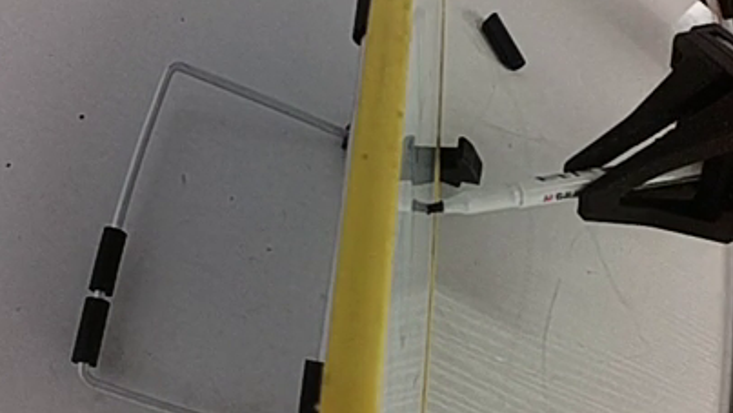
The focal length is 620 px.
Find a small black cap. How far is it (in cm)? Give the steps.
Position in the image: (501, 40)
Edges: (485, 16), (517, 70)
Apparent size = sqrt((517 - 485)**2 + (70 - 16)**2) = 63 px
True size ~ 4.3 cm
Depth = focal length * true size / apparent size = 620 * 4.3 / 63 = 42.3 cm
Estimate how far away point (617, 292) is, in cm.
36.0
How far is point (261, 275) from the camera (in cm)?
27.4
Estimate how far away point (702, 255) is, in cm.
41.2
